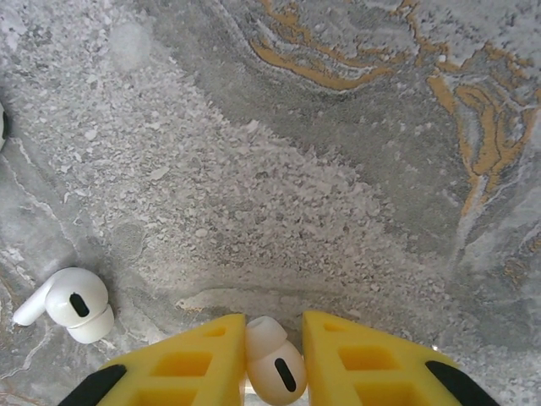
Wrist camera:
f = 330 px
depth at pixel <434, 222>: 8 cm
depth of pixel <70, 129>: 9 cm
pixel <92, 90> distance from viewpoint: 9 cm
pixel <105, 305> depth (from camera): 10 cm
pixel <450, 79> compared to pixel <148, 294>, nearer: pixel <450, 79>
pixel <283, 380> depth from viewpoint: 8 cm
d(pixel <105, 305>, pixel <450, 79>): 11 cm
